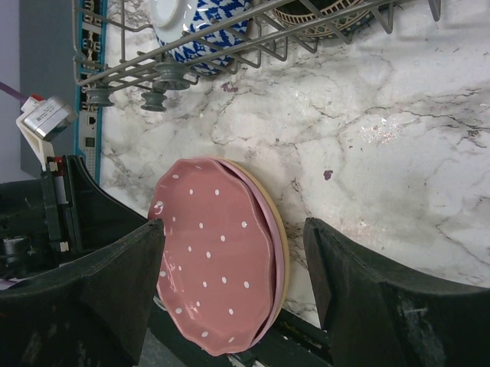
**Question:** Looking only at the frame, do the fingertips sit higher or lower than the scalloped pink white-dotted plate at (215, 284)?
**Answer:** Higher.

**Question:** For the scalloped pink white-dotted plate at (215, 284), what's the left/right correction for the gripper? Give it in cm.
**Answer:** 2.7cm left.

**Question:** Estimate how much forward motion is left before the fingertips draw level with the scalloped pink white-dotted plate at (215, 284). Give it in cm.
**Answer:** 4.0cm.

